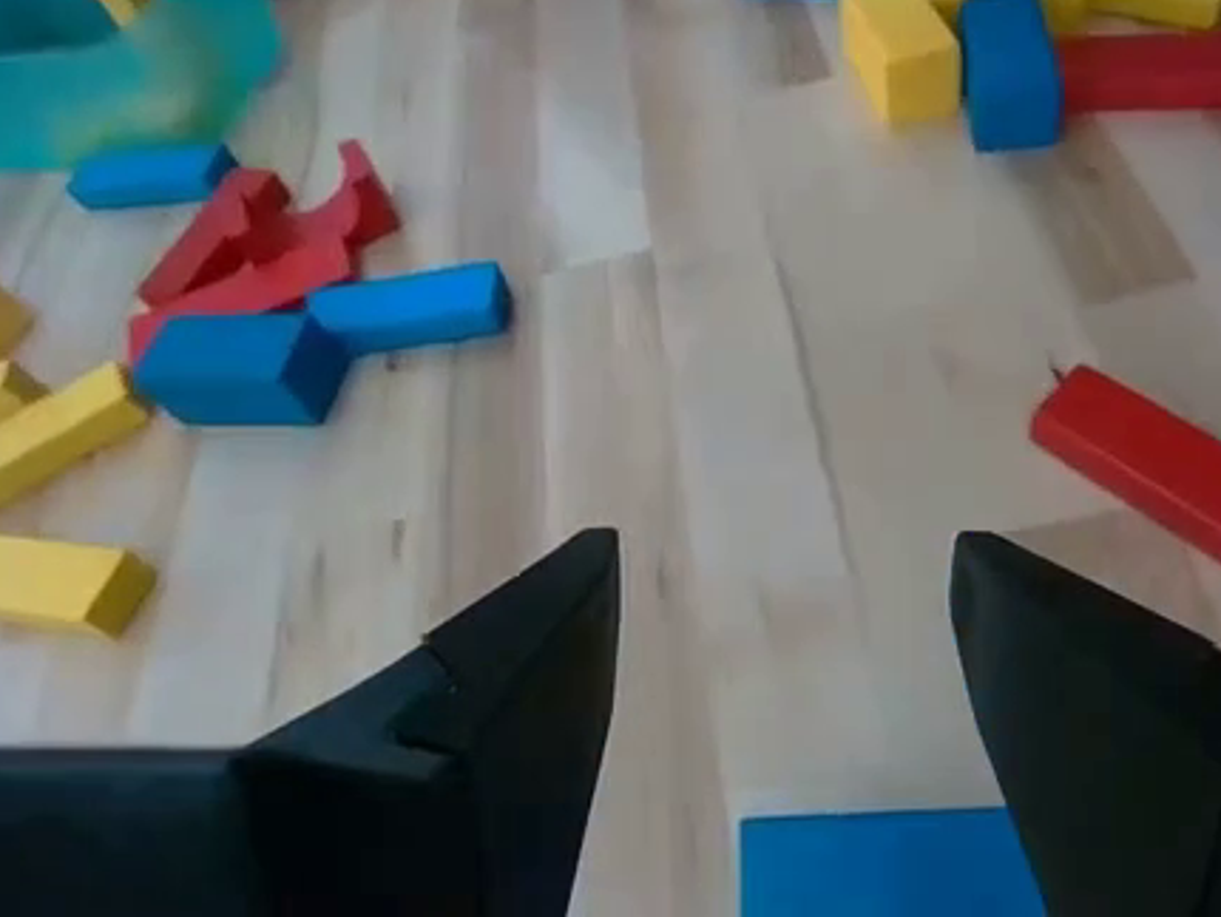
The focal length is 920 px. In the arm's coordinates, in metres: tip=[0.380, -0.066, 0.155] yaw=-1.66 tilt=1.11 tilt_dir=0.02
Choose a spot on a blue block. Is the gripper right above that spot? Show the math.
Blue block: at (887, 864)
Going straight down, the gripper lands at: (879, 883)
Gap right in the image: about 0.002 m
Gap up in the image: about 0.003 m
Image right, in the arm's axes = (cos(yaw), sin(yaw)) = (cos(-1.66), sin(-1.66)) = (-0.089, -0.996)
Image up, in the arm's axes = (-sin(yaw), cos(yaw)) = (0.996, -0.089)
Move = gap right * image right + gap up * image up = 0.002 * (-0.089, -0.996) + 0.003 * (0.996, -0.089) = (0.003, -0.002) m
New position = tip + move = (0.380, -0.066) + (0.003, -0.002) = (0.383, -0.068) m
Length of the move = sqrt(0.003^2 + (-0.002)^2) = 0.004 m
Lined up (within 0.02 m)? 0.004 < 0.02, so yes
